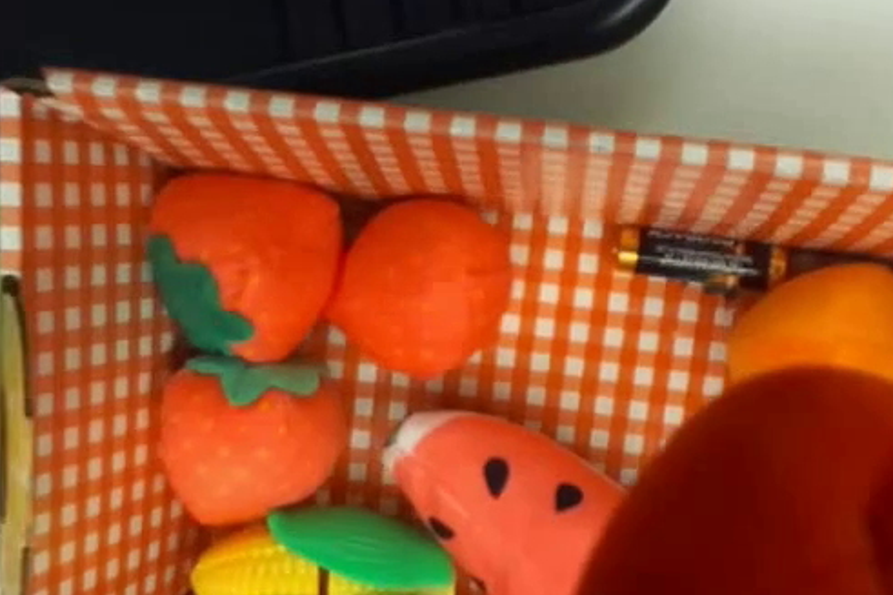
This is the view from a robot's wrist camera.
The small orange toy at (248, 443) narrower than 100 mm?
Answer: yes
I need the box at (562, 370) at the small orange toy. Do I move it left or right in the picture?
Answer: left
